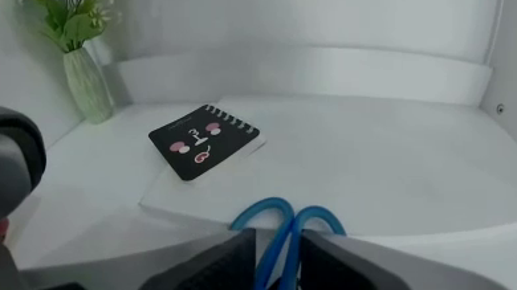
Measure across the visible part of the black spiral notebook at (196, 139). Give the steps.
Physical size ≈ 7.9 cm
Edge pixels: (165, 161), (233, 116)
Size in the image = √((233 - 165)² + (161 - 116)²) = 82 px
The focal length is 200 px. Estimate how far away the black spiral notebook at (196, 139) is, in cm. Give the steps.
Depth = focal length × physical size / size in the image = 200 × 7.9 / 82 = 19.3 cm
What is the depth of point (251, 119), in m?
0.225
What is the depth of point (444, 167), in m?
0.147
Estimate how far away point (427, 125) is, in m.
0.202
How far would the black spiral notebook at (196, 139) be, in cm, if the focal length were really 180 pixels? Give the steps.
Depth = focal length × physical size / size in the image = 180 × 7.9 / 82 = 17.3 cm
